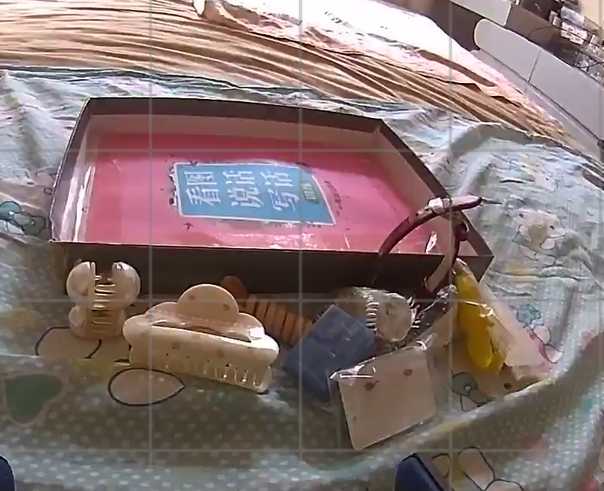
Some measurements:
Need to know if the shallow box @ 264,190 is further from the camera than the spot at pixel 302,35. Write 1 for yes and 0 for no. 0
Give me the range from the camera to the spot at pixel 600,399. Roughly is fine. 28 cm
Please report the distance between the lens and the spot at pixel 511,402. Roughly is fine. 25 cm
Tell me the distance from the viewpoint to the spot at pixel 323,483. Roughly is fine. 19 cm
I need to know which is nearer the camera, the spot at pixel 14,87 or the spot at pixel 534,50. The spot at pixel 14,87
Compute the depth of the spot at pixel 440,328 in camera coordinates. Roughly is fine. 28 cm
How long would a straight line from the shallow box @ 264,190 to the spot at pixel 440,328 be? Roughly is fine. 18 cm
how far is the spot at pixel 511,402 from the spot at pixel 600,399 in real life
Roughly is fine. 11 cm
